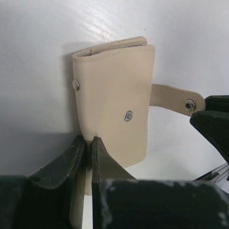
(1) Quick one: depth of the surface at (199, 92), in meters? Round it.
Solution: 0.28 m
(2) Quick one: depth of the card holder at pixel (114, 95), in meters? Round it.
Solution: 0.14 m
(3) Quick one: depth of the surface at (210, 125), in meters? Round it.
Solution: 0.15 m
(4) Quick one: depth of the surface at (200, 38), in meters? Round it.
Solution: 0.23 m
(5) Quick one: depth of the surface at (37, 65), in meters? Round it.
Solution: 0.11 m
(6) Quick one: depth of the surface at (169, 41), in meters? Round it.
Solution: 0.19 m
